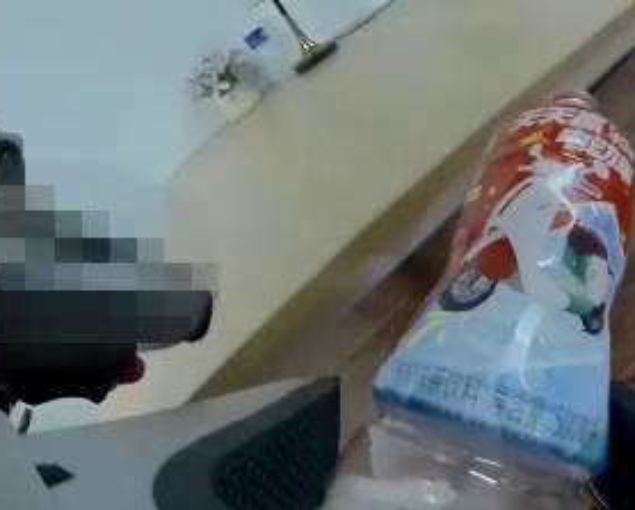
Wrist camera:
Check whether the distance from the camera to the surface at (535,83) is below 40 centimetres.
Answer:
yes
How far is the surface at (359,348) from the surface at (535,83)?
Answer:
approximately 110.0 centimetres
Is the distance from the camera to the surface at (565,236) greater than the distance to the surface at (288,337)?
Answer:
no
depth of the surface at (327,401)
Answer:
approximately 8.9 centimetres
